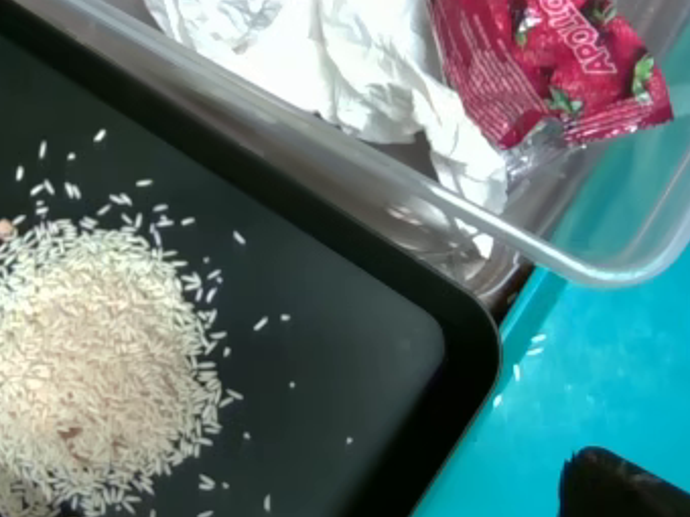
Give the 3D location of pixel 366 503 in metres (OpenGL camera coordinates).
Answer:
(0.007, -0.095, -0.262)

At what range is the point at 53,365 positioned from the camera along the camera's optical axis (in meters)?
0.26

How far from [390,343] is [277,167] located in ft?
0.28

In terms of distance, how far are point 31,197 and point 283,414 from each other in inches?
5.50

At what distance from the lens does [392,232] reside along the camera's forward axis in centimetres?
27.3

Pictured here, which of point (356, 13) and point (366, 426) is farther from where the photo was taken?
point (366, 426)

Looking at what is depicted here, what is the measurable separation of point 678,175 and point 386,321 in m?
0.12

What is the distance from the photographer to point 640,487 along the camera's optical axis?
3.38 inches

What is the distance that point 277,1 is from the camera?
0.686 feet

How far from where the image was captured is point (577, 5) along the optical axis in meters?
0.22

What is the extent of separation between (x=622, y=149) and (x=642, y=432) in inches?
4.31

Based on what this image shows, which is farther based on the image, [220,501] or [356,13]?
[220,501]

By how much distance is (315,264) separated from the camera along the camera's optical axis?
27.1 cm

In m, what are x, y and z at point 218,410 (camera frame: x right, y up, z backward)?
(-0.052, -0.061, -0.264)

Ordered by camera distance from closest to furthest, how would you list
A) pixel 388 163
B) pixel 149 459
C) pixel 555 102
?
pixel 388 163, pixel 555 102, pixel 149 459

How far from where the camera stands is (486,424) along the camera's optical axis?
0.27 metres

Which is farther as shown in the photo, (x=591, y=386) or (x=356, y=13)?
(x=591, y=386)

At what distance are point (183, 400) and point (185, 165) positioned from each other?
0.10 meters

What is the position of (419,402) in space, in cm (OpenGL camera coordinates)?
(2.8, -5.7, -26.9)

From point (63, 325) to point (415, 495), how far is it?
0.15 m

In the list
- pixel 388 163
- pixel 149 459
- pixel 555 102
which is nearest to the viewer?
pixel 388 163

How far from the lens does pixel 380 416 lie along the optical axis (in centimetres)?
26.8

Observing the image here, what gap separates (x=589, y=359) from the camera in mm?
274
